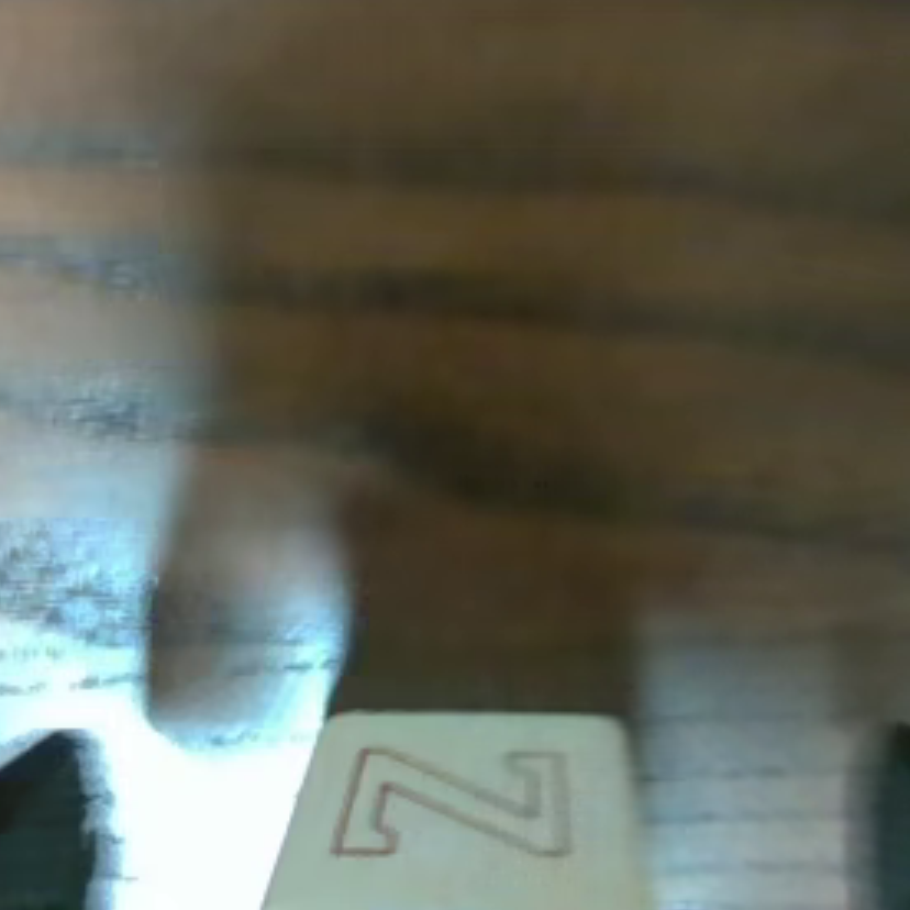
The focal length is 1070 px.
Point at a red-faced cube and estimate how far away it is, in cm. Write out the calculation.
Location: (456, 908)
Edges: (278, 865), (641, 865)
Size in pixels = 641 − 278 = 363 px
Physical size ≈ 2.8 cm
Distance from the camera = focal length × physical size / size in pixels = 1070 × 2.8 / 363 = 8.3 cm
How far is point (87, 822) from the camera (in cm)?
10.0
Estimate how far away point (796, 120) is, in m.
0.092
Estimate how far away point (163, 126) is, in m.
0.094
